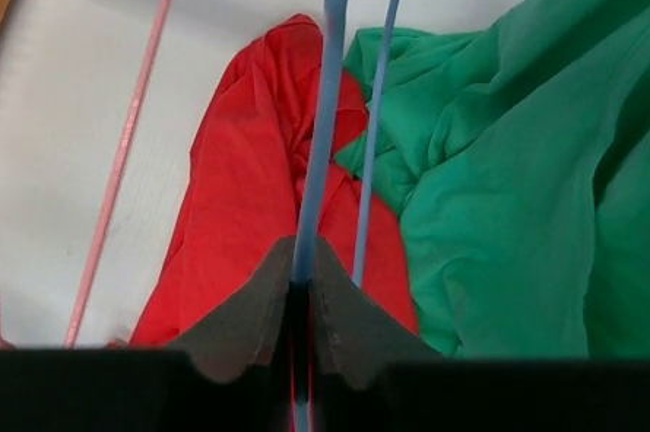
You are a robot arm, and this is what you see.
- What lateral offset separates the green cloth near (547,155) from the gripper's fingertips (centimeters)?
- Right 14.1 cm
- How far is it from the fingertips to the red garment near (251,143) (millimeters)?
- About 323 mm
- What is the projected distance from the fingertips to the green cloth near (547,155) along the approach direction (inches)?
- About 5.5 in
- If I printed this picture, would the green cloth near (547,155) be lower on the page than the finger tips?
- No
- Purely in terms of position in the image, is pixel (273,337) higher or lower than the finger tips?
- Lower
